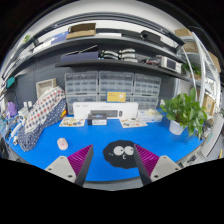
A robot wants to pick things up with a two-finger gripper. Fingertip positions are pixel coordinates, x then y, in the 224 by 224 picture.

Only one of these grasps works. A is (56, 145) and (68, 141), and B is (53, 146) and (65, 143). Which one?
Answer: A

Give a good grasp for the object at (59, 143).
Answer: [[56, 146], [68, 143]]

